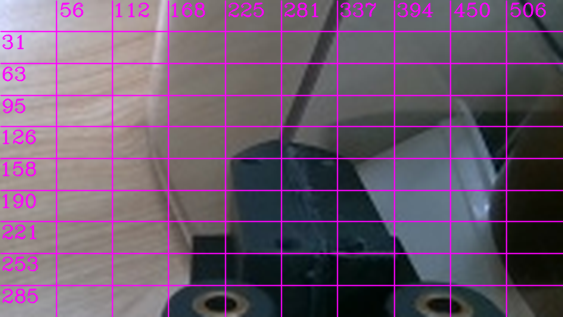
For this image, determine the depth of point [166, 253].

17.6 cm

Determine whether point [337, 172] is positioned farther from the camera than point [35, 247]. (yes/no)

no

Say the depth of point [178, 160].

17.7 cm

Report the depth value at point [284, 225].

8.8 cm

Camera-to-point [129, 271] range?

16.9 cm

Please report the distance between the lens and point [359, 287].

8.2 cm

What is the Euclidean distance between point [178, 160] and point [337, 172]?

8.2 cm

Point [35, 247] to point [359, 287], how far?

11.1 cm

